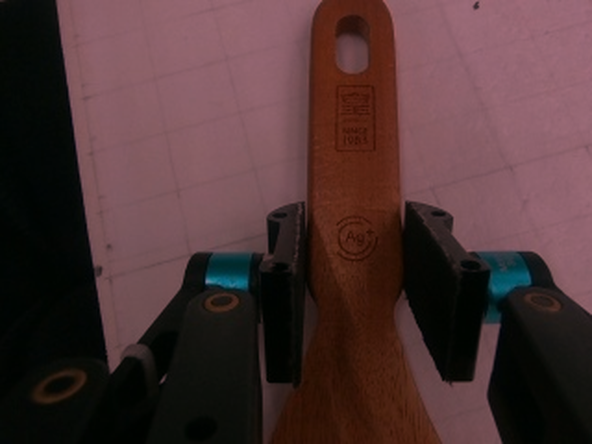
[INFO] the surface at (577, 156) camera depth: 112 mm
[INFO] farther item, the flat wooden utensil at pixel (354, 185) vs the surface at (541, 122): the surface at (541, 122)
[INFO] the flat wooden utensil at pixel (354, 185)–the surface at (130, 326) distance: 71 mm
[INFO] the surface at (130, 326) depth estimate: 110 mm
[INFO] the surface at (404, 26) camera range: 127 mm
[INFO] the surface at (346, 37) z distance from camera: 113 mm
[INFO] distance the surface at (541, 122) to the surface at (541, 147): 8 mm
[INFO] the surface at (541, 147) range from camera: 114 mm
